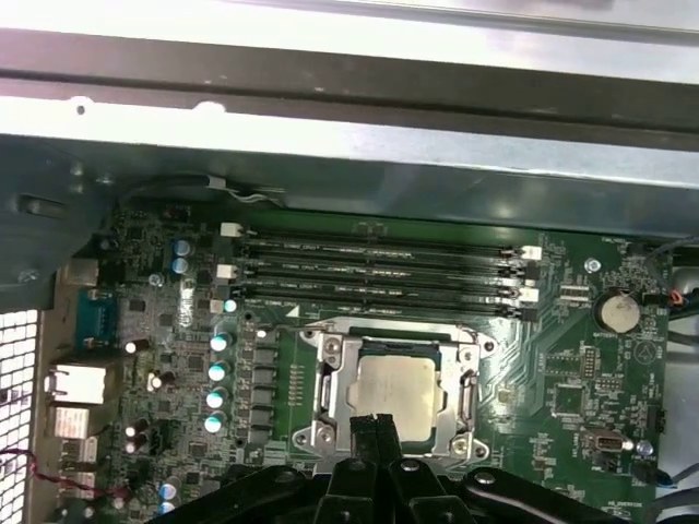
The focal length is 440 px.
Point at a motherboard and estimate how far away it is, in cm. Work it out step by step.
Pixel: (244, 330)
Opposite edges: (72, 359), (662, 382)
Span in the image = sqrt((662 - 72)^2 + (382 - 359)^2) = 590 px
True span ≈ 29.8 cm
Distance = focal length * true span / span in the image = 440 * 29.8 / 590 = 22.2 cm
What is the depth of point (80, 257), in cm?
20.0
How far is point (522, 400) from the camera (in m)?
0.23
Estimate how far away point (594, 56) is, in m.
0.25
